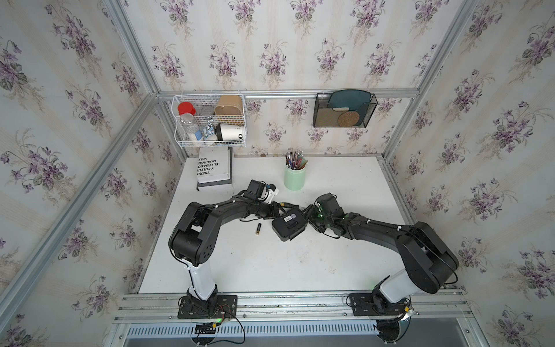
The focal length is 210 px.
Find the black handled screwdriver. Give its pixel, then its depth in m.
(286, 204), 0.998 m
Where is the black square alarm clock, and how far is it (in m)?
(287, 227), 0.910 m
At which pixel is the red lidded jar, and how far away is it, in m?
(183, 107), 0.939 m
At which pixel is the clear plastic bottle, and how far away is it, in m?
(189, 124), 0.874 m
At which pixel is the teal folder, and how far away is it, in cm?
(357, 101), 96.0 cm
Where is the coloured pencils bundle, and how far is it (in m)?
(294, 160), 1.016 m
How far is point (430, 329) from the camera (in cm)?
71.0
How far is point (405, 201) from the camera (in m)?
1.092
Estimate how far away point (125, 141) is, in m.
0.741
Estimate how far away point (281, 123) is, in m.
1.128
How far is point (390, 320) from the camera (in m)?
0.727
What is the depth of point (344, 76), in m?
0.940
